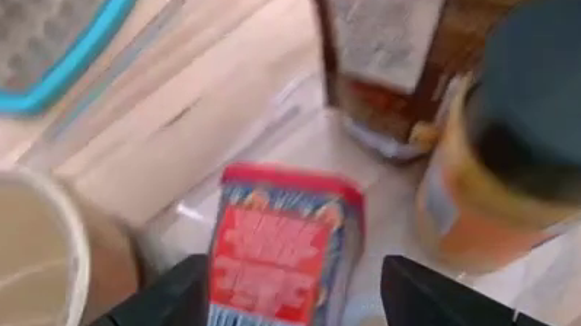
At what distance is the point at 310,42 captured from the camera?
0.25 m

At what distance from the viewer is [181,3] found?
26.8 cm

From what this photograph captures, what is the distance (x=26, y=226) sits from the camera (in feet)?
0.35

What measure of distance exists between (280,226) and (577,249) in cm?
13.2

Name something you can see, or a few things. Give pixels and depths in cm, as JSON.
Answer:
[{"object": "red packet", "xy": [267, 303], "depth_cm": 13.2}]

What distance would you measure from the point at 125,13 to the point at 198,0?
0.140 ft

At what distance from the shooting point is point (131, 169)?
0.768 feet

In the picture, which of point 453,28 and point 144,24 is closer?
point 453,28

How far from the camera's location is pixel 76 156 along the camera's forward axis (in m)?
0.24

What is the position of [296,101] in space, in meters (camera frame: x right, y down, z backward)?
(0.002, -0.030, -0.236)

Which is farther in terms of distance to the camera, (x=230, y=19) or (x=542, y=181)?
(x=230, y=19)

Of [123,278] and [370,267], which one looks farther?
[370,267]

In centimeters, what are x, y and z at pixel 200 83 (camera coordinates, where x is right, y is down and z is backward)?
(-4.8, -4.1, -24.7)

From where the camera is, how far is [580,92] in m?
0.10

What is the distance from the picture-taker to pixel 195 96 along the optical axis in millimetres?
244

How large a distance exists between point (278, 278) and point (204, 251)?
0.09 meters

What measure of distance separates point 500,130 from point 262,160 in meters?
0.14

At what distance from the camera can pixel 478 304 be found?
7.8cm
